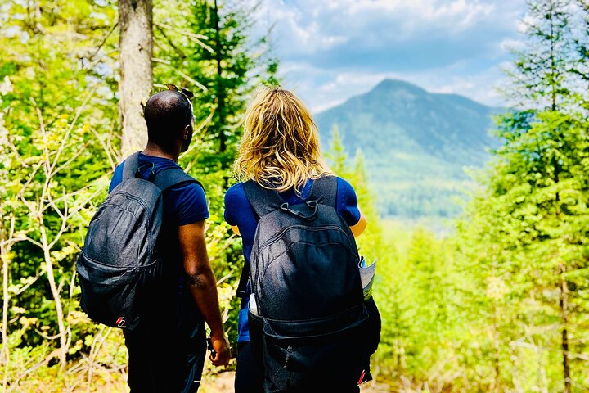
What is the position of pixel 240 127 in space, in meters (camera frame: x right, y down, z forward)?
(-1.33, -1.71, 10.33)

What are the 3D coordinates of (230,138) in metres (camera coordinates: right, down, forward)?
(-1.52, -1.36, 9.87)

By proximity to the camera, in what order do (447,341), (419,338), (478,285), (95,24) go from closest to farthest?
1. (95,24)
2. (478,285)
3. (447,341)
4. (419,338)

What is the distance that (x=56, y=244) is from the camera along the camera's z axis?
21.3ft

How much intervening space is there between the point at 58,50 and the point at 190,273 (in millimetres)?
8231

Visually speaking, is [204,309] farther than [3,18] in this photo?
No

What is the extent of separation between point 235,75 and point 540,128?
7.97m

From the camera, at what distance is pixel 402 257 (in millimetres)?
49656

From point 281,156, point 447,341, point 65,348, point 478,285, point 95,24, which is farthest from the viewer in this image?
point 447,341

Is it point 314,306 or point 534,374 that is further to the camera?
point 534,374

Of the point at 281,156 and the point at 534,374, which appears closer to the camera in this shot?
the point at 281,156

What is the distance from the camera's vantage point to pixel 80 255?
2033mm

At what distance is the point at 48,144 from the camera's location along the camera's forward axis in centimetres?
431

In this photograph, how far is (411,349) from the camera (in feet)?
86.6

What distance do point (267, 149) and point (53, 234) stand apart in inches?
218

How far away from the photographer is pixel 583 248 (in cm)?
970

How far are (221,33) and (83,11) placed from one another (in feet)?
10.9

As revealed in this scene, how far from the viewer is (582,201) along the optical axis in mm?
10445

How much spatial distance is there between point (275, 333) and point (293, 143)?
891 mm

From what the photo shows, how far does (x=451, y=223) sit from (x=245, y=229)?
53.2ft

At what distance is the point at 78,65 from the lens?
7.93 metres

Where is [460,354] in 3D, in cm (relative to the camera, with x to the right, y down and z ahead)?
(747, 710, 1872)

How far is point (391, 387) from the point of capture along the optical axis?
944cm
